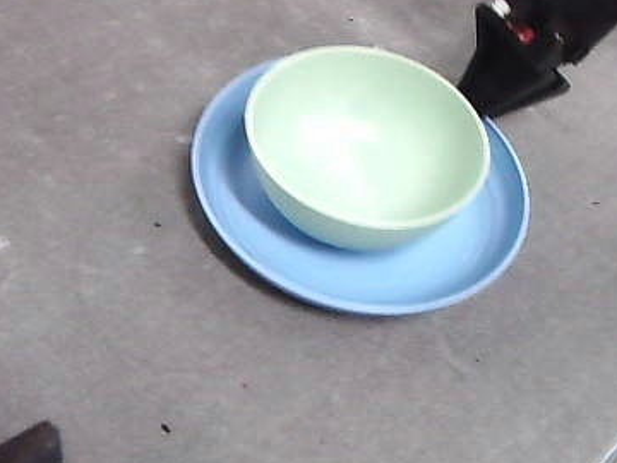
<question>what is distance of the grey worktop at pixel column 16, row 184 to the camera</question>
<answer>442 millimeters from the camera.</answer>
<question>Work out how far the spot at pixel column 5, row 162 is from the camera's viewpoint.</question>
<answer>The depth is 451 millimeters.</answer>
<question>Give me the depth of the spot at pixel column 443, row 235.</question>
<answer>Estimated at 462 millimeters.</answer>
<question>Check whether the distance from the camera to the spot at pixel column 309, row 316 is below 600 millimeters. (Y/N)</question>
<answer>Y</answer>
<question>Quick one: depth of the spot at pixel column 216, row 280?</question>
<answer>Roughly 423 millimeters from the viewpoint.</answer>
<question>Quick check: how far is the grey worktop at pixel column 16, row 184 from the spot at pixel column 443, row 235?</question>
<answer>The distance is about 244 millimeters.</answer>
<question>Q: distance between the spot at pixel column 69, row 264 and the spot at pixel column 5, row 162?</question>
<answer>It's about 81 millimeters.</answer>
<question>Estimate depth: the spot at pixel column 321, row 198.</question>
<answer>Its depth is about 458 millimeters.</answer>
